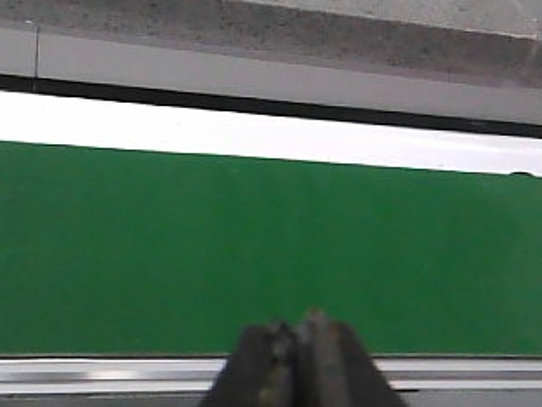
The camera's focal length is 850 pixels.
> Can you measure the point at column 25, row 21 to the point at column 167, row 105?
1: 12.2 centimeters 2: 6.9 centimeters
1
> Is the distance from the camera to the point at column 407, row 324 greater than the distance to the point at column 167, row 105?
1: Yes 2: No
2
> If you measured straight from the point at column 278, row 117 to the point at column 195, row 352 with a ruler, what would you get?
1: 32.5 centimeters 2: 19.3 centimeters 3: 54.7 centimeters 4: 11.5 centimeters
1
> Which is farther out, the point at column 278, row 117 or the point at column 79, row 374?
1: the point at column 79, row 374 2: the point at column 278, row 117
2
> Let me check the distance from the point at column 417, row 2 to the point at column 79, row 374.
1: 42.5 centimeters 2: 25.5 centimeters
1
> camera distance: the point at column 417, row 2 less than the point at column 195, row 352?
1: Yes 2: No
2
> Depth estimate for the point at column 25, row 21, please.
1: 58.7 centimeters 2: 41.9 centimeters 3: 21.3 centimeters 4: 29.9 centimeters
1
